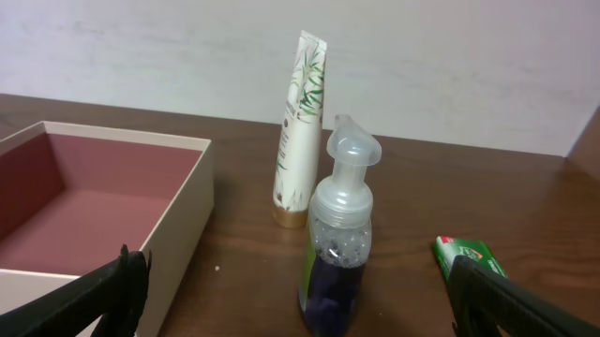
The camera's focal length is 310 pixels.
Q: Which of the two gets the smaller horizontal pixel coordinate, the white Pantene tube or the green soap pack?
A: The white Pantene tube.
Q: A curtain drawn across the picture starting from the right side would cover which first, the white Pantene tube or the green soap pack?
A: The green soap pack.
